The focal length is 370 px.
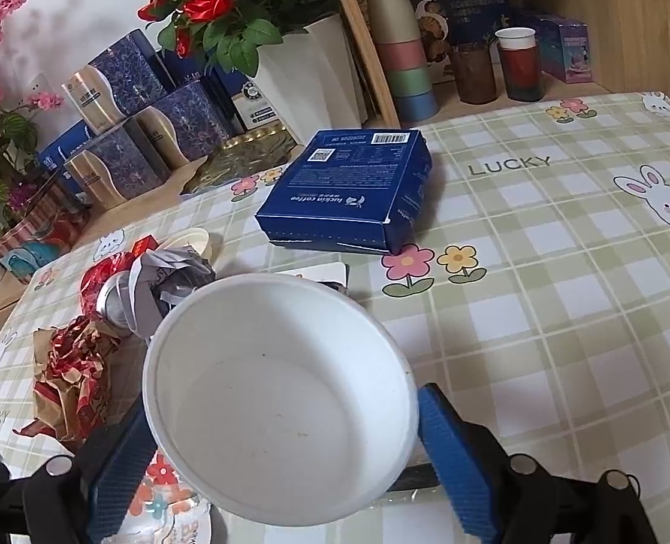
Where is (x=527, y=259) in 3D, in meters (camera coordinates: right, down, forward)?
(0.142, -0.011, 0.246)

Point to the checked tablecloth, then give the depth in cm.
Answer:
(561, 301), 21.3 cm

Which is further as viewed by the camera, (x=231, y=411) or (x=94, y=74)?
(x=94, y=74)

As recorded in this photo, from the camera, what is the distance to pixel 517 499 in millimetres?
63

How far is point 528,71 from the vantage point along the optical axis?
0.447 metres

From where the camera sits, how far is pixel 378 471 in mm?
96

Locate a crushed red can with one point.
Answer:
(111, 283)

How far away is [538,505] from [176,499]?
21.8 centimetres

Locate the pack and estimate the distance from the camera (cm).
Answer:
[165,534], 17.1 cm

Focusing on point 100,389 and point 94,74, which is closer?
point 100,389

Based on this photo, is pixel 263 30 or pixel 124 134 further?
pixel 124 134

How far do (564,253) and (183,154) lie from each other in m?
0.740

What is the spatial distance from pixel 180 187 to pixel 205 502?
60.5 cm

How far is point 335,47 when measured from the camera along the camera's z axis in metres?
0.448

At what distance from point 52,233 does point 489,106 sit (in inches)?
35.30

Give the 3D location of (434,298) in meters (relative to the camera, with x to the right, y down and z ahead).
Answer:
(0.069, 0.017, 0.249)

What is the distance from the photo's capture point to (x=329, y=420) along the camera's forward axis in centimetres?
12.2

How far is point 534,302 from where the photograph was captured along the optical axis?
21.9cm

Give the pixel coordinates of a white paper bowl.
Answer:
(279,390)

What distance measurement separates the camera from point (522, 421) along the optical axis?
169mm

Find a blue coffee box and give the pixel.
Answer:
(351,193)

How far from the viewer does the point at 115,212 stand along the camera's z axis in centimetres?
72.6
